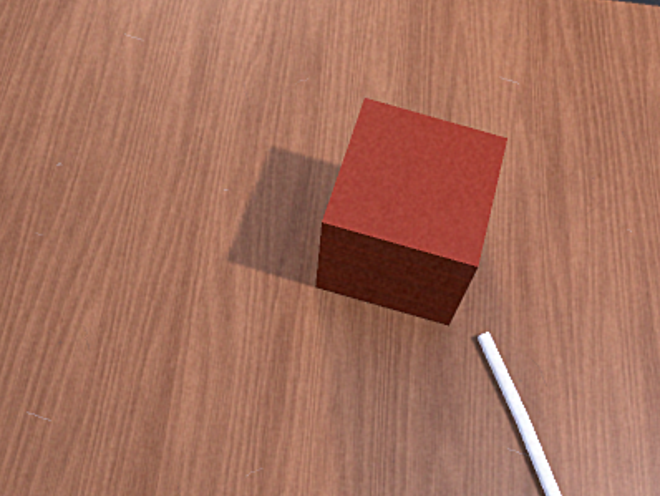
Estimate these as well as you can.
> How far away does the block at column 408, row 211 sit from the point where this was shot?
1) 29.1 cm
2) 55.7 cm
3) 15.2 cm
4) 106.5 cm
1
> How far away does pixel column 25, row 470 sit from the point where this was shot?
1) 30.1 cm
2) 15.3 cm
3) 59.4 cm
1
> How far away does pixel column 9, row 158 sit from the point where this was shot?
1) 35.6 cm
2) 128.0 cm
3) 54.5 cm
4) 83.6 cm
1
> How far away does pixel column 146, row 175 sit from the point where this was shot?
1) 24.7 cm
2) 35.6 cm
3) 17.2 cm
2
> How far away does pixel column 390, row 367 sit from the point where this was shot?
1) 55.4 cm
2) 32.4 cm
2
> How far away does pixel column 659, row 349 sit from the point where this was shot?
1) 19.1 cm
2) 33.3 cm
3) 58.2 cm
2
